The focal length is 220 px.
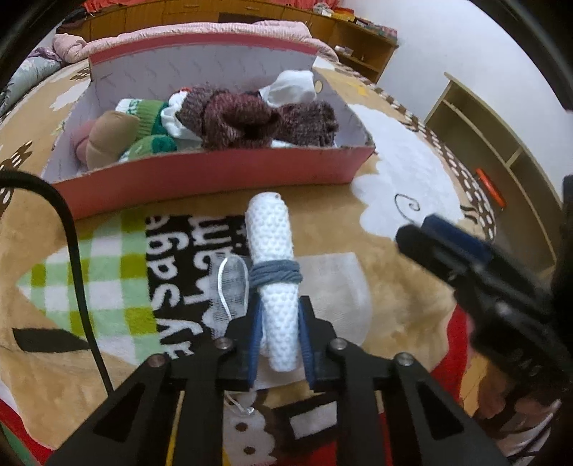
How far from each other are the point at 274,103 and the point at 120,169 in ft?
0.528

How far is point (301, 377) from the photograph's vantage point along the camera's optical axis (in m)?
0.127

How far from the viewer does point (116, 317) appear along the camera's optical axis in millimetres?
106

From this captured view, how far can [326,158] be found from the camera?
6.31 inches

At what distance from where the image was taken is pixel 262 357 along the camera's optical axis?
0.124 m

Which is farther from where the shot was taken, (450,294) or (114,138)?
(450,294)

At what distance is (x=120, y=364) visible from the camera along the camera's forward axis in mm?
98

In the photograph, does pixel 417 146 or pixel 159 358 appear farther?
pixel 417 146

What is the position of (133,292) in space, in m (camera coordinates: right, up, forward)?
(-0.090, -0.030, 0.114)

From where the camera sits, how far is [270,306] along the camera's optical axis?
0.109 metres

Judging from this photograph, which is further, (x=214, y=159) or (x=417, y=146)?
(x=417, y=146)

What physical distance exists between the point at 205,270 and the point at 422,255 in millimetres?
127

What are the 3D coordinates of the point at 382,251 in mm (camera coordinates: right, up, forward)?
(94, -6, 181)

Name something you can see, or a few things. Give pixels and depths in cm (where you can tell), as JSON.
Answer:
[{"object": "rolled white knit cloth", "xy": [274, 255], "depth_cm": 12.0}, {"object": "red cardboard box", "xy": [215, 172], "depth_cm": 14.0}, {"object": "black cable", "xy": [75, 251]}]

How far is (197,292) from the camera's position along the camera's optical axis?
0.127 metres

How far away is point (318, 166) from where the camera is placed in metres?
0.168

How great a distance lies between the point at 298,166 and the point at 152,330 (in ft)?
0.504

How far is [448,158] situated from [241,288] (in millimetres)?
560
